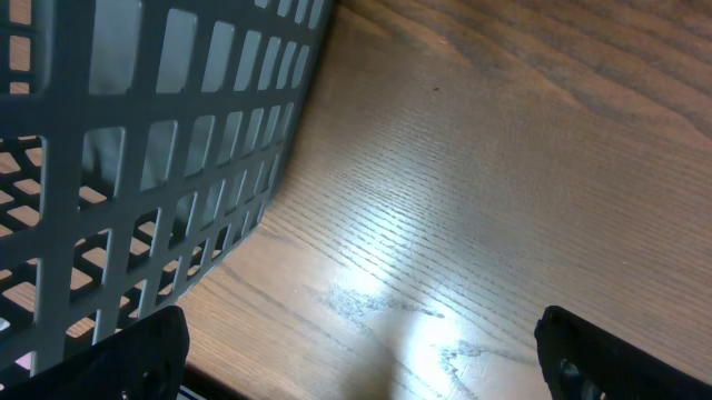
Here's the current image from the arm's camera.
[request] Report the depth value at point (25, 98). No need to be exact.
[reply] 3 inches
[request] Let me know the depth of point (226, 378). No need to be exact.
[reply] 15 inches
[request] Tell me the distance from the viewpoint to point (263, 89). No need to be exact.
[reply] 7 inches
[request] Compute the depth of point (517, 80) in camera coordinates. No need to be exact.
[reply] 9 inches
